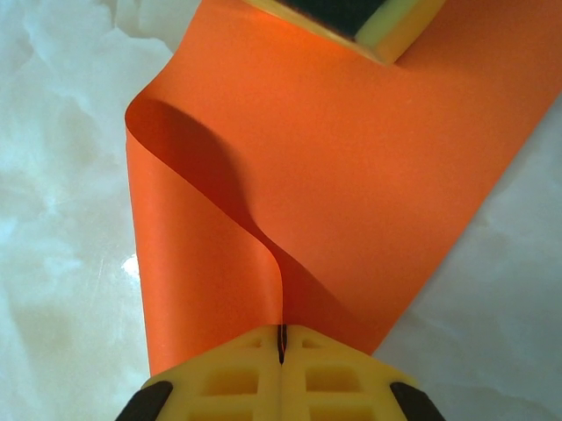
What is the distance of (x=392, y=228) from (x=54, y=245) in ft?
0.359

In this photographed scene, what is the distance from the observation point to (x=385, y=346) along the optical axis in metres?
0.091

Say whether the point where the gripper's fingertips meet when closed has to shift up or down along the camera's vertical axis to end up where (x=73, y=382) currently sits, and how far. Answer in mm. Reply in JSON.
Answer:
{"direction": "down", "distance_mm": 20}

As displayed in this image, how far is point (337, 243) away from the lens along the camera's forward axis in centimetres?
9.2

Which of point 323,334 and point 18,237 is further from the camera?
point 18,237

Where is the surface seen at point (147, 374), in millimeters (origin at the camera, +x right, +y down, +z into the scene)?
(-42, 50, 107)

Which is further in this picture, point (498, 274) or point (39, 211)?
point (39, 211)

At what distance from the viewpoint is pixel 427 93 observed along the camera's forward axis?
8.8cm

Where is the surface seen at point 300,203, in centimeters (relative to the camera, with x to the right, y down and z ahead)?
(0.5, -0.3, 9.5)

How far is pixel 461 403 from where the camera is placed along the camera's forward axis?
86 mm

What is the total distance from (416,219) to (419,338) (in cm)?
3.1

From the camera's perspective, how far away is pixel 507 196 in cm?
8.6

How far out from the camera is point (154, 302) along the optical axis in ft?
0.334

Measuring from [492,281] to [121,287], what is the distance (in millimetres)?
107

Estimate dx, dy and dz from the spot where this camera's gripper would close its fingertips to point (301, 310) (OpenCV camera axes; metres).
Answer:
(0.005, -0.009, 0.000)

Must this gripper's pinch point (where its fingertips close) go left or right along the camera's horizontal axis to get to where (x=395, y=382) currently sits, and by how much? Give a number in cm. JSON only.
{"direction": "right", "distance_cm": 2.0}

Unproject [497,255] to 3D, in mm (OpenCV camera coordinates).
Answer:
(54, 10, 86)

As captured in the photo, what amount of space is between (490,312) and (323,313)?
0.042m

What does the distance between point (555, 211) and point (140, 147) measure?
4.50 inches

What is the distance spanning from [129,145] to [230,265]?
0.051 metres

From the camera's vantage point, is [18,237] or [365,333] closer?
[365,333]

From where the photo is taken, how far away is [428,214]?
88mm

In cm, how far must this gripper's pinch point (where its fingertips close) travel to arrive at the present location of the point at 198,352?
2.5

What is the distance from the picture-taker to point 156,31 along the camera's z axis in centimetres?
11.1

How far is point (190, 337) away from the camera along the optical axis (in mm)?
99
